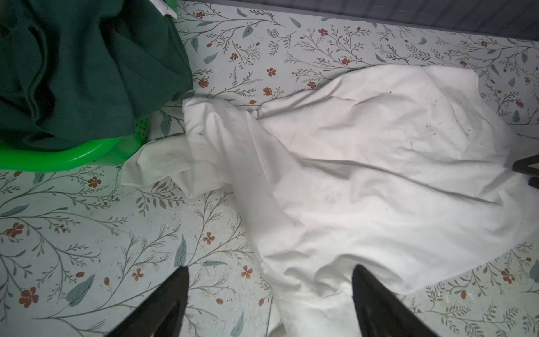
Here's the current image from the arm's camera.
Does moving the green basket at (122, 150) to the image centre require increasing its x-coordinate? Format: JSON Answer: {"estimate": "yes"}
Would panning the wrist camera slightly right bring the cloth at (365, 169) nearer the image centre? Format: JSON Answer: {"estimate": "yes"}
